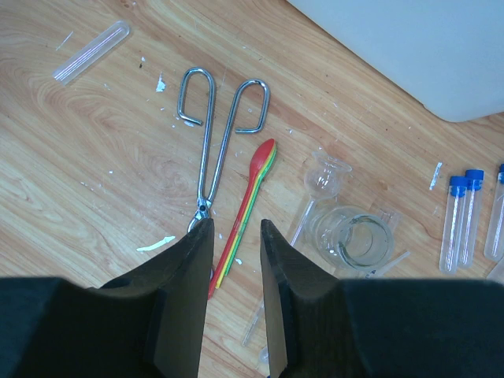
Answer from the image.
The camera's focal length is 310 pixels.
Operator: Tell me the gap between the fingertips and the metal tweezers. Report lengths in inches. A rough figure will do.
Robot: 4
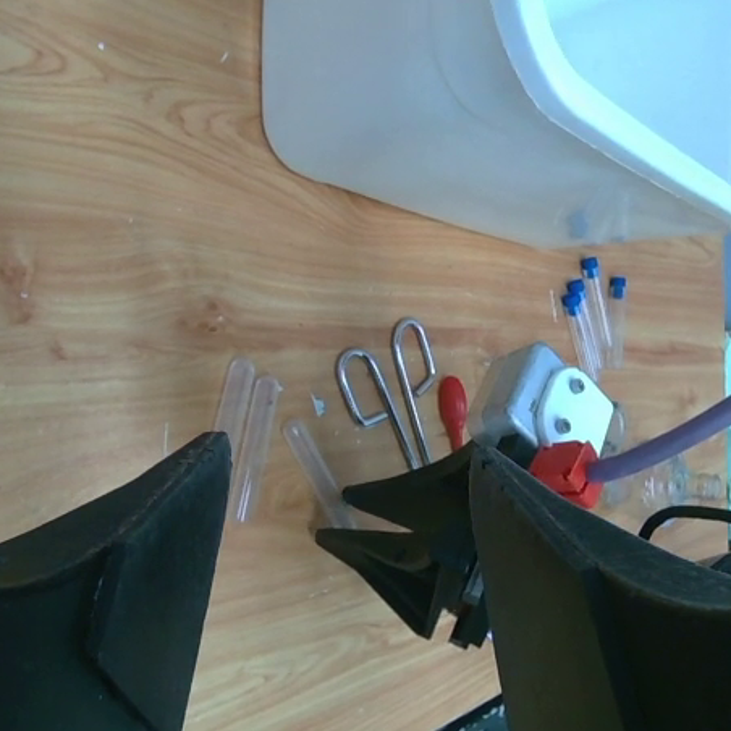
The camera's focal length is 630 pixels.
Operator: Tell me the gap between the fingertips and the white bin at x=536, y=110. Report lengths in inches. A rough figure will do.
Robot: 6
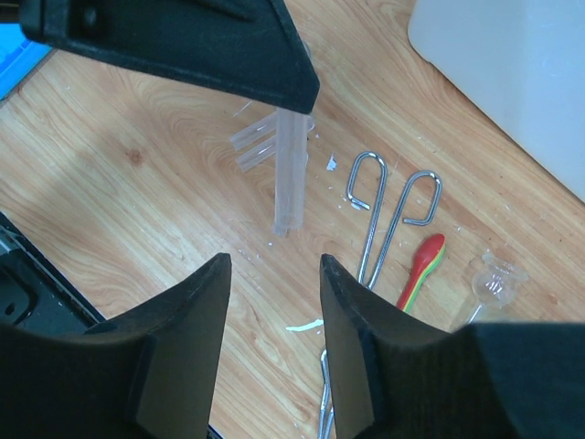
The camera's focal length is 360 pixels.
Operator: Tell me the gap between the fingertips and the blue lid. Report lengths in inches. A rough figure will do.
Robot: 13
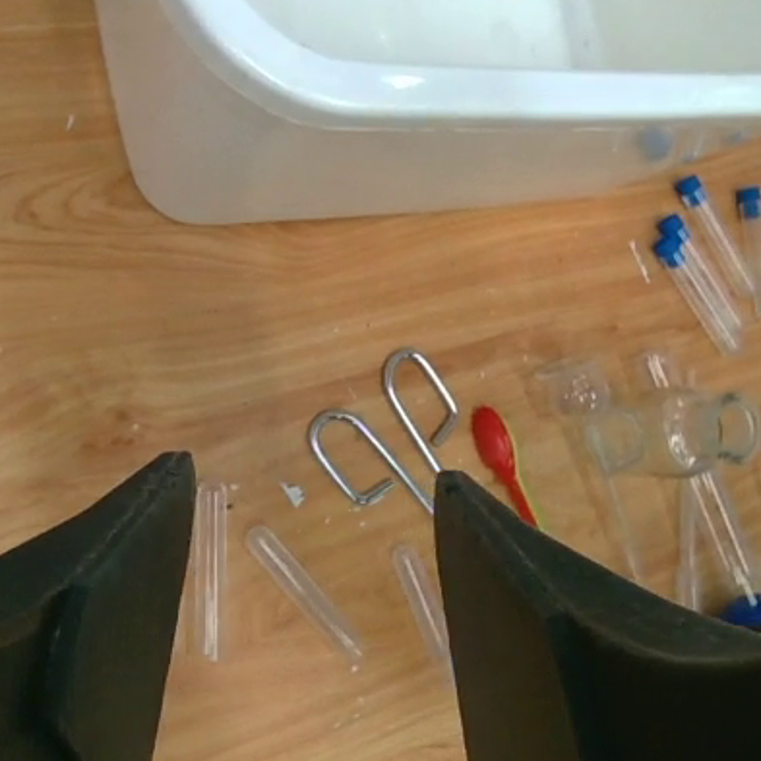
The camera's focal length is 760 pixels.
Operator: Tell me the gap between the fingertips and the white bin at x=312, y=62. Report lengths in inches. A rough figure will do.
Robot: 4
